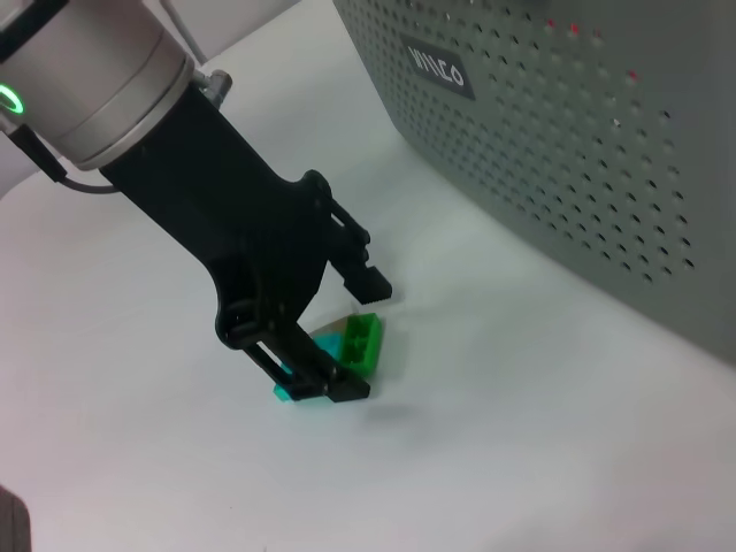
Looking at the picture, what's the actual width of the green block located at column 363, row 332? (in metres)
0.019 m
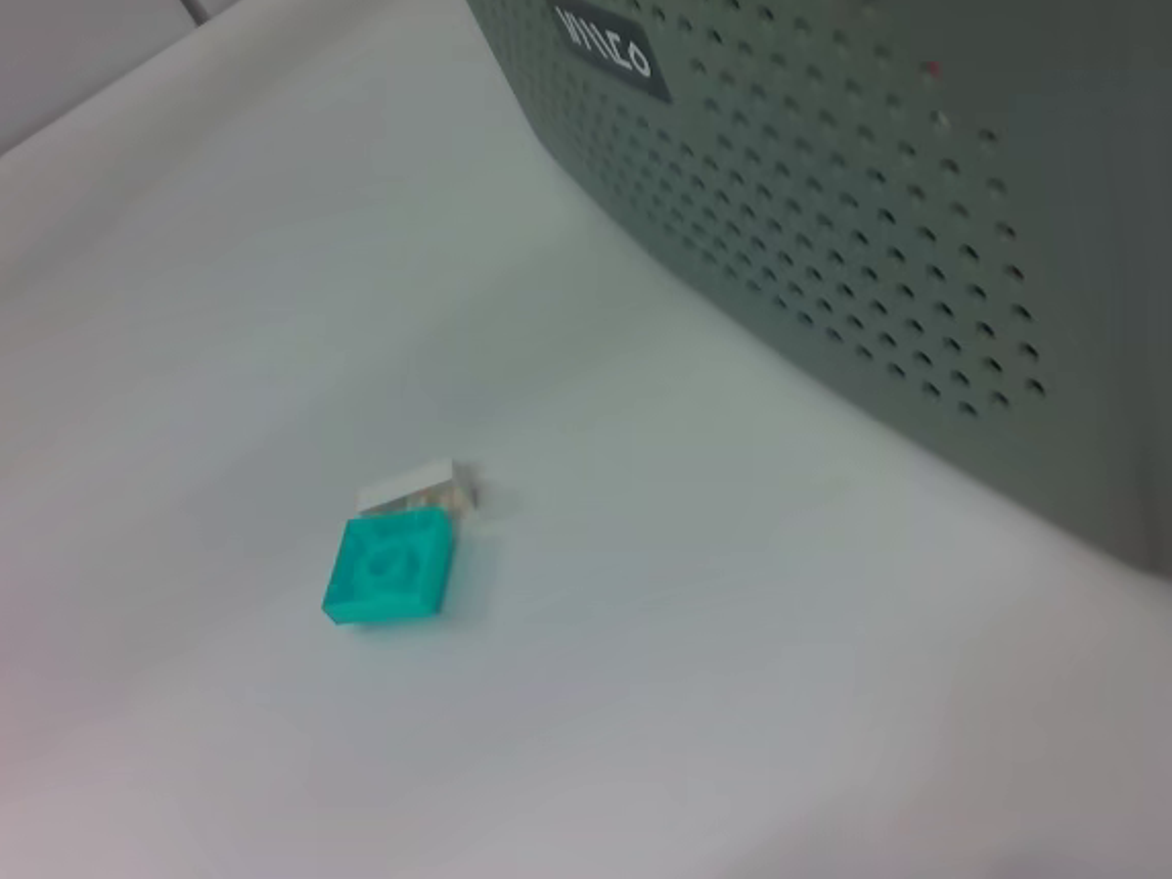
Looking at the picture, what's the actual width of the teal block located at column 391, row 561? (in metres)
0.034 m
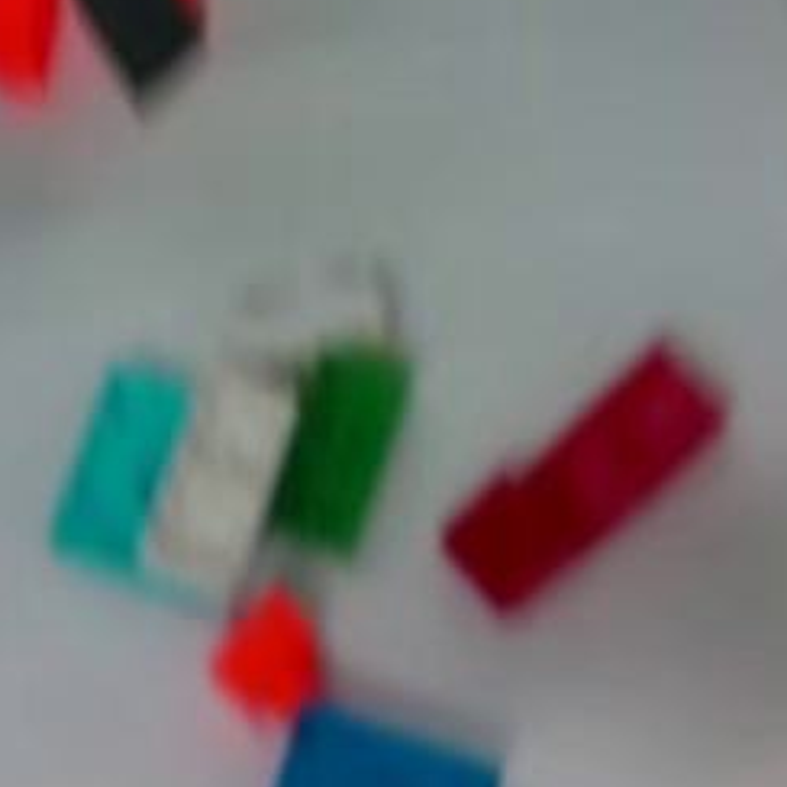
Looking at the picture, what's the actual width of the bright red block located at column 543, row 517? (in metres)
0.015 m
